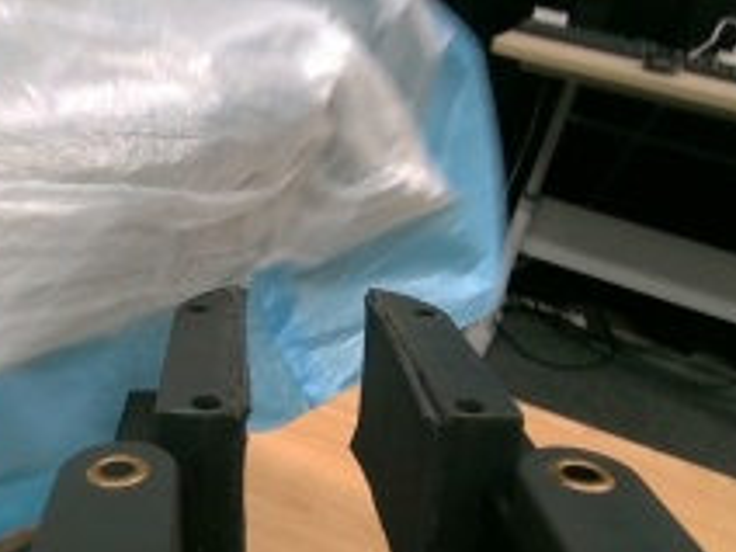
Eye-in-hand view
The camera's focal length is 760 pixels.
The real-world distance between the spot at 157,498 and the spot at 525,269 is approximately 6.9 ft.
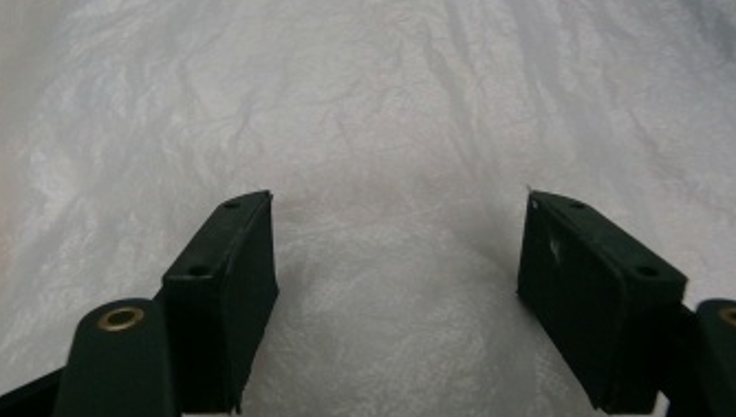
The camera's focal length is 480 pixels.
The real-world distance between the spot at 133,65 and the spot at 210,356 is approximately 0.4 ft.
